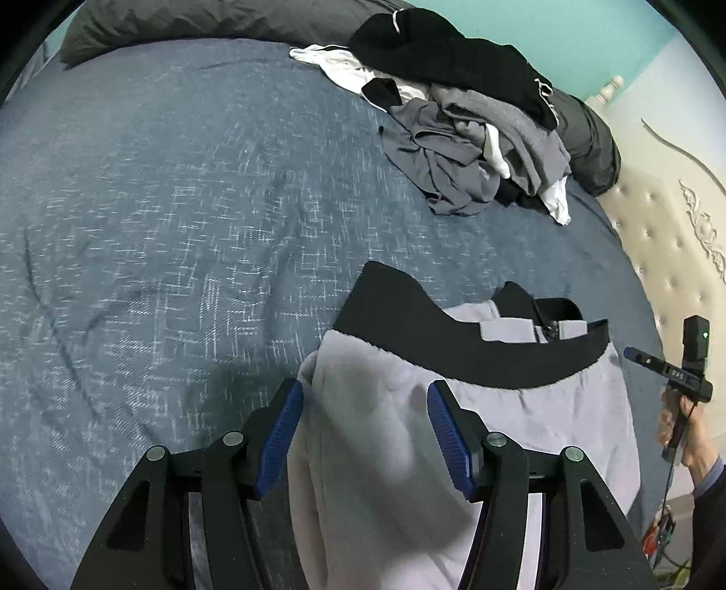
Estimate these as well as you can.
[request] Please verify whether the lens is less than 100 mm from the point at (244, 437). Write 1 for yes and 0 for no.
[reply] 1
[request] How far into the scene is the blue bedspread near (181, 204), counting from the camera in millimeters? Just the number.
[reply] 148
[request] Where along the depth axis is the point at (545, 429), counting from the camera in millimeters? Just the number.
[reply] 165
